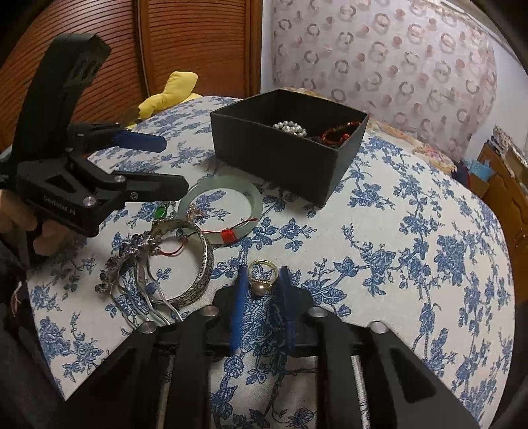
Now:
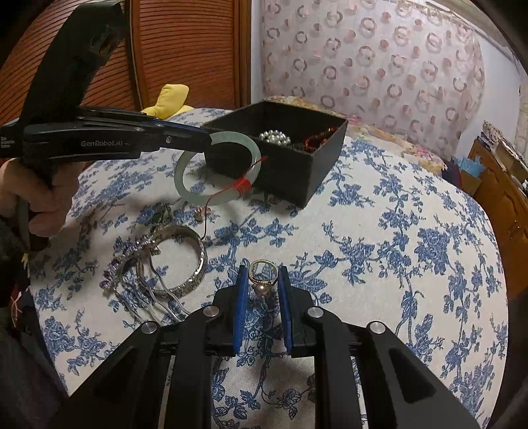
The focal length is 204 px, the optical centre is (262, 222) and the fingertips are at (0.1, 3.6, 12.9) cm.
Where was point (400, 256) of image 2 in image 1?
[420, 265]
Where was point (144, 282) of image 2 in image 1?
[142, 287]
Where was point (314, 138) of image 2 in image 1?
[332, 131]
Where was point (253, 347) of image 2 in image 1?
[265, 364]
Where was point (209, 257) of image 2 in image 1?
[216, 260]
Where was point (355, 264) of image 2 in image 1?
[376, 273]
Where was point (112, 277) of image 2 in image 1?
[107, 281]
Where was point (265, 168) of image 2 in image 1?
[280, 162]
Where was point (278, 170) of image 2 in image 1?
[294, 164]
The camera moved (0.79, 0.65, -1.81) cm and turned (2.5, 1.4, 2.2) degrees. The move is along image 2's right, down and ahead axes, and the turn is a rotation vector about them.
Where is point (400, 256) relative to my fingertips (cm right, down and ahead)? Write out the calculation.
Match in image 1: (420, 265)
Lens distortion: too large to triangulate
Depth: about 15.0 cm
Right of the camera: about 12.3 cm
Down from the camera: about 3.0 cm
From the fingertips = (right, down, depth) - fingertips = (12.3, 3.0, 15.0) - (0.1, 3.6, 12.9) = (12.2, -0.6, 2.1) cm
Between the fingers? no
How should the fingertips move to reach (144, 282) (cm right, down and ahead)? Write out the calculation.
Match in image 1: (142, 287)
Lens distortion: large, but it mostly cancels out here
With the camera's turn undone = (142, 287) rotated by (-2.5, -1.4, -2.2) degrees = (136, 303)
Shift in y = 303 - 282 = 21 px
Pixels from centre = 303 - 222 = 81 px
Depth = (focal length * move down - pixels from centre * move ahead) / shift = (204 * 0.65 - 81 * (-1.81)) / 21 = (132.6 - (-146.61)) / 21 = 279.21 / 21 = 13.3 cm
Right of the camera: about -9.2 cm
Down from the camera: about 4.6 cm
From the fingertips = (right, down, depth) - fingertips = (-9.2, 4.6, 13.3) - (0.1, 3.6, 12.9) = (-9.3, 1.0, 0.4) cm
Between the fingers? no
